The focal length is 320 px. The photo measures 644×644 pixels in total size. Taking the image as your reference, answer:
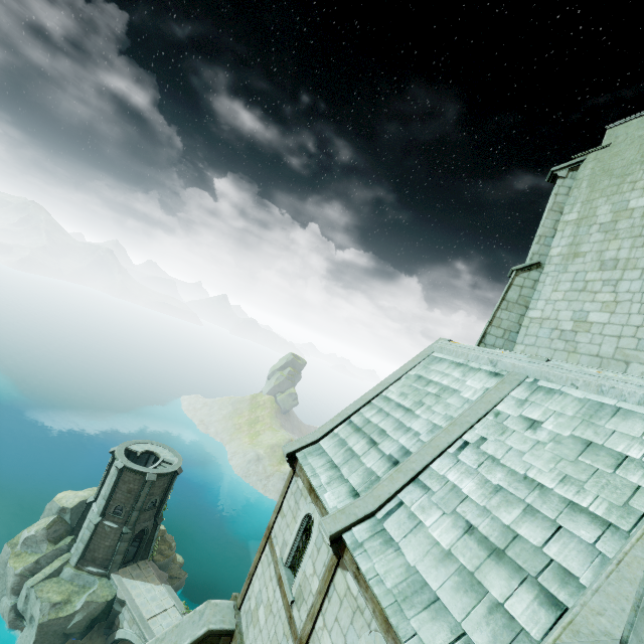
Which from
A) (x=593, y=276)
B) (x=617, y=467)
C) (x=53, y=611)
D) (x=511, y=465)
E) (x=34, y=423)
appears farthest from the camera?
(x=34, y=423)

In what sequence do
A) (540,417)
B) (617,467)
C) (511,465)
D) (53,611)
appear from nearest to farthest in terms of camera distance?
1. (617,467)
2. (511,465)
3. (540,417)
4. (53,611)

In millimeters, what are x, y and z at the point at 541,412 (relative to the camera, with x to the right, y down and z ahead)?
(5348, 2191, 7832)

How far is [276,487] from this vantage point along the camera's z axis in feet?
220

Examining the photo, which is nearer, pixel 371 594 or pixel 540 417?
pixel 371 594

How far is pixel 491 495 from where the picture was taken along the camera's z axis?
6680mm

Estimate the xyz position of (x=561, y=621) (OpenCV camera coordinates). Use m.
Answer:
(3.38, 4.22, 4.54)

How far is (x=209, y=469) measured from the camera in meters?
72.0

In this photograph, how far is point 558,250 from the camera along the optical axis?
11930mm

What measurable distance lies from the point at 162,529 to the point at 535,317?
4562 centimetres

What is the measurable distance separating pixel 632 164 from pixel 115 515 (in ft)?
145

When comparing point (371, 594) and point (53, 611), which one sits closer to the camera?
point (371, 594)

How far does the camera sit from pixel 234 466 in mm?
70938

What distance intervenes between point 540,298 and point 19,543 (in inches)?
1864

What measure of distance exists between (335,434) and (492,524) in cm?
578

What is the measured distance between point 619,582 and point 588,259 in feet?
32.1

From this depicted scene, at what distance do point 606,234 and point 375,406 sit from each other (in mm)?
9553

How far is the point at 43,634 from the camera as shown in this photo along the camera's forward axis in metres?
26.9

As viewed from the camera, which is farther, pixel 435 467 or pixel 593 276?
pixel 593 276

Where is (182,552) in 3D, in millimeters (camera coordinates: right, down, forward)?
(-22087, 36599, 51031)

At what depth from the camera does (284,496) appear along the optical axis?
11266mm

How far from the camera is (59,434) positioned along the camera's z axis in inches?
2692

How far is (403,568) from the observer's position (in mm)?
6262
